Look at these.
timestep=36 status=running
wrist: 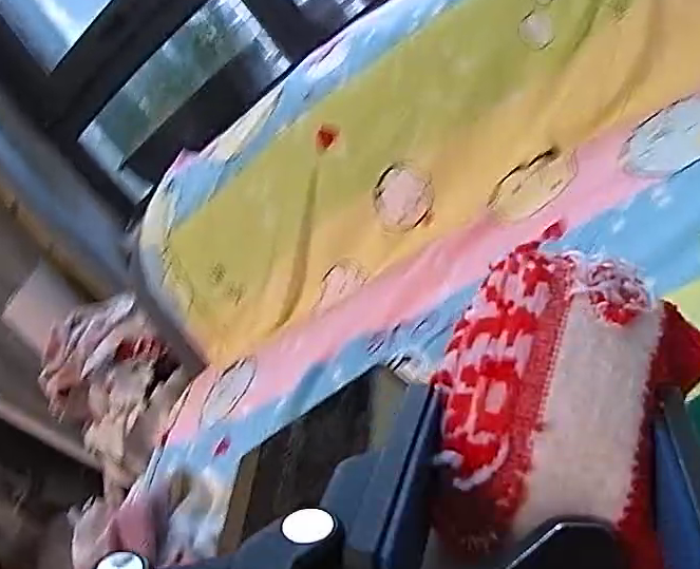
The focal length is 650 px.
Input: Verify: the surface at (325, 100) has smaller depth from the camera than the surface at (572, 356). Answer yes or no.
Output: no
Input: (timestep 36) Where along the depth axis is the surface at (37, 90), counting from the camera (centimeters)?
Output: Approximately 141.2 centimetres.
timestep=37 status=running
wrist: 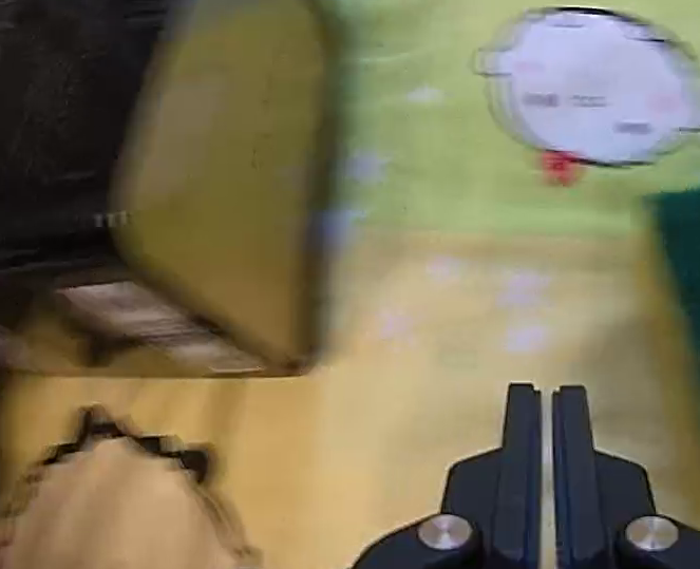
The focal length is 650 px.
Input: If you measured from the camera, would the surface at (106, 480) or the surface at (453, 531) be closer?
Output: I'd say the surface at (453, 531).
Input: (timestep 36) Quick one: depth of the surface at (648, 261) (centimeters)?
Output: Roughly 39.3 centimetres.
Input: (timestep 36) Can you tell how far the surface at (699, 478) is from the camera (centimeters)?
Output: Estimated at 8.1 centimetres.
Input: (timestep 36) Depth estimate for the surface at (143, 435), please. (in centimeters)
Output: Around 92.5 centimetres.
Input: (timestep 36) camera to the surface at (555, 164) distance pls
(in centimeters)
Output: I'd estimate 56.1 centimetres.
